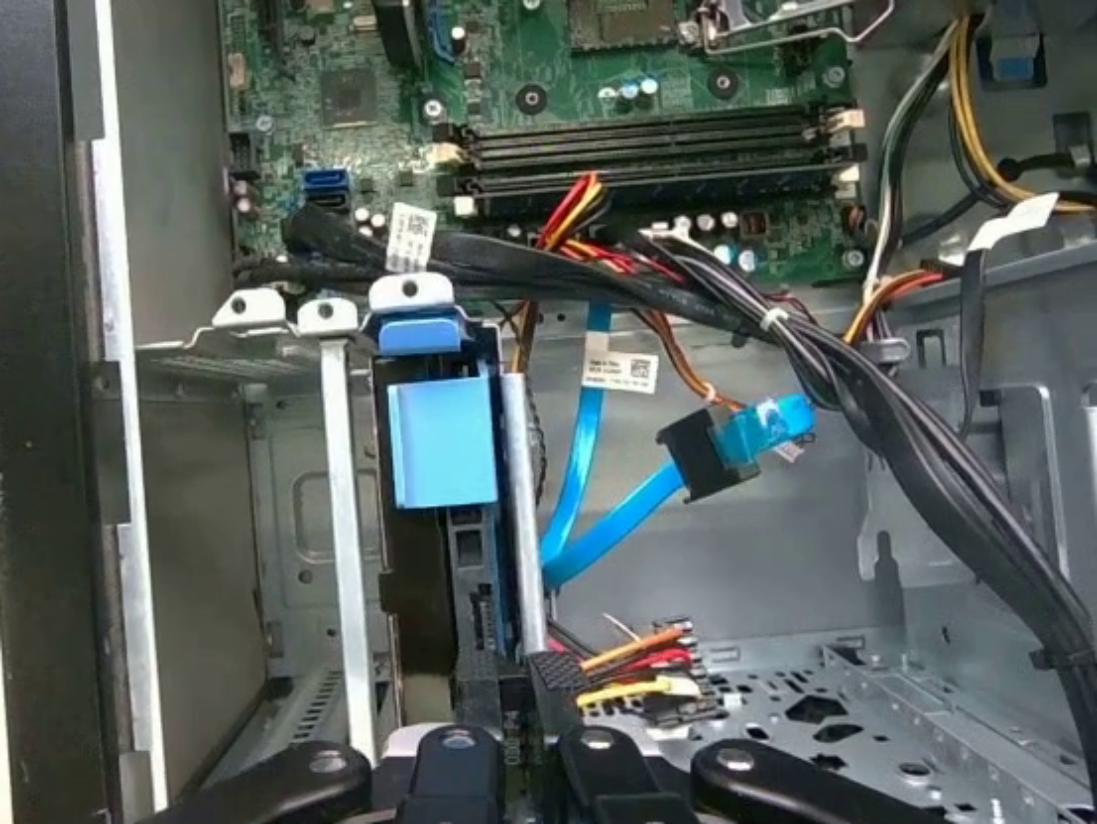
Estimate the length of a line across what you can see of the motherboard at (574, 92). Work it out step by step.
True size ~ 24.4 cm
Edges: (227, 92), (850, 92)
Apparent size = 850 - 227 = 623 px
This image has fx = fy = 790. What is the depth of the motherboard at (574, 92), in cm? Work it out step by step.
Distance from the camera = focal length * true size / apparent size = 790 * 24.4 / 623 = 30.9 cm
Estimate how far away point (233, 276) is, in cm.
29.5
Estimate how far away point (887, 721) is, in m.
0.253
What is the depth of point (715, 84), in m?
0.306
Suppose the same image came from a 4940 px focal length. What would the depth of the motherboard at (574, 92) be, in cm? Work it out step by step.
Distance from the camera = focal length * true size / apparent size = 4940 * 24.4 / 623 = 193.5 cm
